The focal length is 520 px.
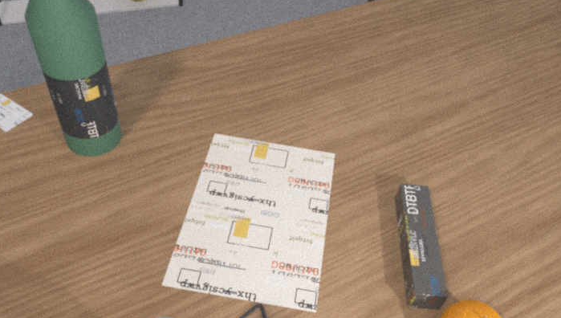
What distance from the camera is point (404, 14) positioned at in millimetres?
1206

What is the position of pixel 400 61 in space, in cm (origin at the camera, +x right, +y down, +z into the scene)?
(25.3, -20.4, 108.0)

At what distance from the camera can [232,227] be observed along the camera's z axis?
0.764m

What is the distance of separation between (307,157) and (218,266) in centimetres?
25.3

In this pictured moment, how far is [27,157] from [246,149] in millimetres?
346

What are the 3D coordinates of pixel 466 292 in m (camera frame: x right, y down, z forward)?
(0.264, 0.189, 0.719)

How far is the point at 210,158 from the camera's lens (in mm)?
854

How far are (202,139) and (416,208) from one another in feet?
1.221

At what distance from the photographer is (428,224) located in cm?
74.8

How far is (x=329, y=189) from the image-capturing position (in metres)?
0.828

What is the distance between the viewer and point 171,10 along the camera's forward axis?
230.1cm

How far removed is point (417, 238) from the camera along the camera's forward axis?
0.730 metres

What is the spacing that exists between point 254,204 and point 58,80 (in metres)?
0.328

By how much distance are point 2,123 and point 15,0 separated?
1641mm

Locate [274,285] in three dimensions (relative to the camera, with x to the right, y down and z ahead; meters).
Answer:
(-0.008, 0.174, 0.704)

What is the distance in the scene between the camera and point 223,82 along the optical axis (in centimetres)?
98.9

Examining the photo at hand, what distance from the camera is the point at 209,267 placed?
71.7 cm
